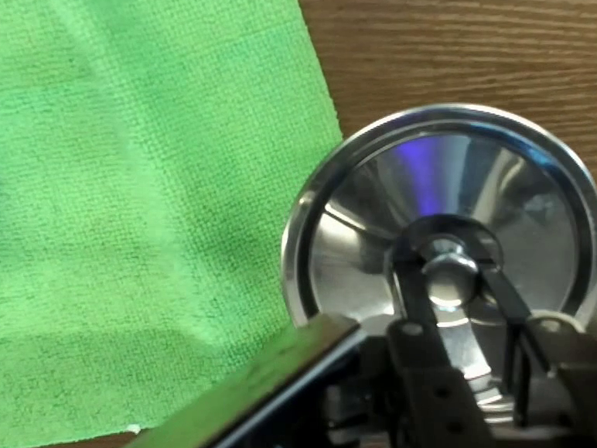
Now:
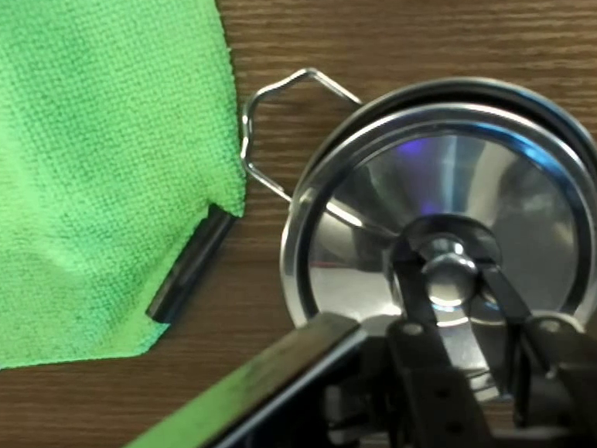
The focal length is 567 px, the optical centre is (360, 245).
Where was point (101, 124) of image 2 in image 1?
[242, 224]
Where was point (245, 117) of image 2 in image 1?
hidden
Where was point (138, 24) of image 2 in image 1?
[275, 144]
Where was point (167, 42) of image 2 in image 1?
[298, 156]
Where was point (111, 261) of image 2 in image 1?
[246, 334]
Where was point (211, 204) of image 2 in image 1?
hidden
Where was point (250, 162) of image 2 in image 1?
hidden
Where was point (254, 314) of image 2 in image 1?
hidden
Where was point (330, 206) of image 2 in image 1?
moved
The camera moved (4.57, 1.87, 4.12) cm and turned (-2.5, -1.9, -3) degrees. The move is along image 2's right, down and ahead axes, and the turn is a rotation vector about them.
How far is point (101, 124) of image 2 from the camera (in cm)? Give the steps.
Match in image 1: (242, 224)
Lens distortion: small
With the camera's turn undone = (242, 224) rotated by (2.5, 1.9, 3) degrees = (263, 194)
Shift in x = 263 - 101 = 162 px
Pixels from centre = 263 - 360 = -97 px
Depth = (focal length × move right - pixels from centre × move ahead) / shift = (567 × 4.57 - (-97) × 4.12) / 162 = (2591.19 - (-399.64)) / 162 = 2990.83 / 162 = 18.5 cm
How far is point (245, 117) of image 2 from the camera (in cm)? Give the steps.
Match in image 1: hidden, so can't triangulate
Depth ≈ 19.0 cm
